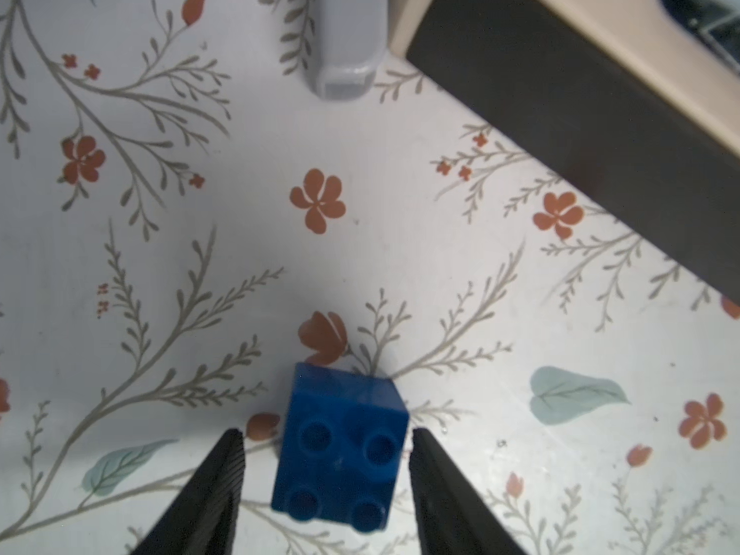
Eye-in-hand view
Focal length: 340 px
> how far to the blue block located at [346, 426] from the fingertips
16mm
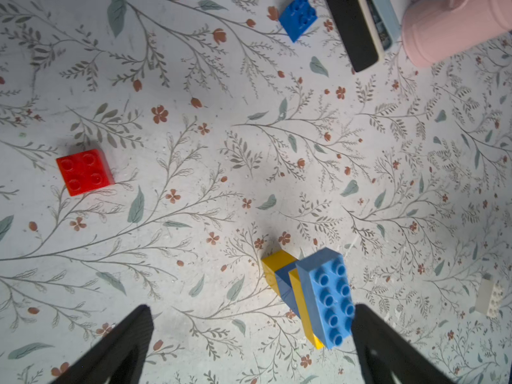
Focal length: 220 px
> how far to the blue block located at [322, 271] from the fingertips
85mm
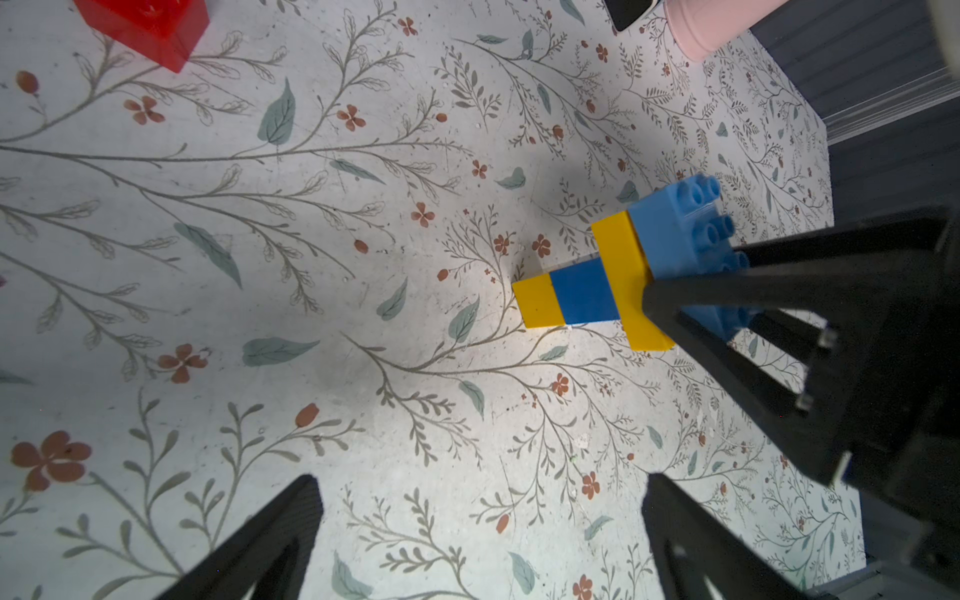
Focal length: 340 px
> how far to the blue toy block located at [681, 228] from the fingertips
105mm
